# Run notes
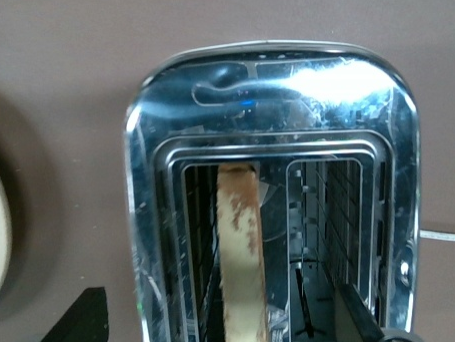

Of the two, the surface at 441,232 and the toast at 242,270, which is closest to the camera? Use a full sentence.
Looking at the surface at 441,232 and the toast at 242,270, what sits nearer the lens is the toast at 242,270.
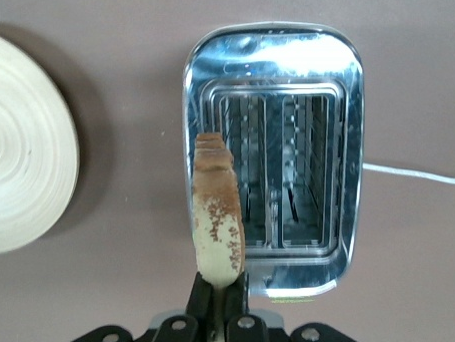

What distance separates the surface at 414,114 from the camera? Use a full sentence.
The camera sees the surface at 414,114 at a depth of 48.4 centimeters.
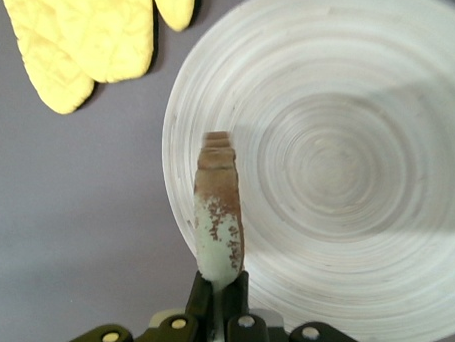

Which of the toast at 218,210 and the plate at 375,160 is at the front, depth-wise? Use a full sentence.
In the comparison between the toast at 218,210 and the plate at 375,160, the closer to the camera is the toast.
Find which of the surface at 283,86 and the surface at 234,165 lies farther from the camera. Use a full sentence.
Ranking the surface at 283,86 and the surface at 234,165 by depth, the farther comes out as the surface at 283,86.
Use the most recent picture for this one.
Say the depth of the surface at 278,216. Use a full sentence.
The distance between the lens and the surface at 278,216 is 36.2 centimeters.
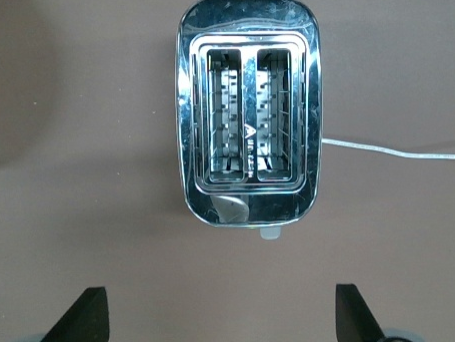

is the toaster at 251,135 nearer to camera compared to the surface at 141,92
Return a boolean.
True
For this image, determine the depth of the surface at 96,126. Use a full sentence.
As far as I can tell, the surface at 96,126 is 59.2 centimeters from the camera.
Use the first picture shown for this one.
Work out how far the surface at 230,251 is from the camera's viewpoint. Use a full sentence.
The camera is separated from the surface at 230,251 by 18.0 centimeters.
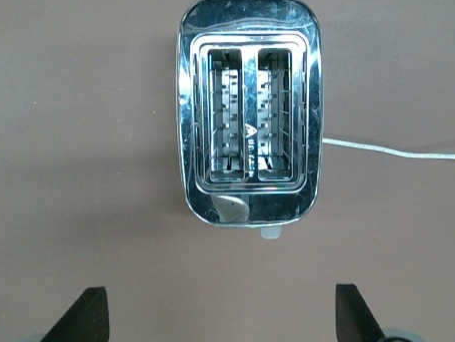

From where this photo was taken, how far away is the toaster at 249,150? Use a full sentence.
Along the camera's viewing axis, the toaster at 249,150 is 41.7 centimeters out.
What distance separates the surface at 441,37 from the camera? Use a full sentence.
The range from the camera to the surface at 441,37 is 55.3 centimeters.
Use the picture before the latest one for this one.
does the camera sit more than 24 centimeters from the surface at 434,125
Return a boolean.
True
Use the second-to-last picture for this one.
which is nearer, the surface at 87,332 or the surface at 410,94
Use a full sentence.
In the comparison between the surface at 87,332 and the surface at 410,94, the closer to the camera is the surface at 87,332.
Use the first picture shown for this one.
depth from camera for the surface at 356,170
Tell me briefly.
The surface at 356,170 sits 20.4 centimeters from the camera.
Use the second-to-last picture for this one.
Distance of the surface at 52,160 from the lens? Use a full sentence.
The distance between the lens and the surface at 52,160 is 60.2 centimeters.
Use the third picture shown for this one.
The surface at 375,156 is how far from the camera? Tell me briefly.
The surface at 375,156 sits 30.9 centimeters from the camera.
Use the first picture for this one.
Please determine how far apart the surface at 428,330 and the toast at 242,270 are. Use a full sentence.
The direct distance between the surface at 428,330 and the toast at 242,270 works out to 33.6 centimeters.
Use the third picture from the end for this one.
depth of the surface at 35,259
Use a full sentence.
The surface at 35,259 lies at roughly 58.3 centimeters from the camera.
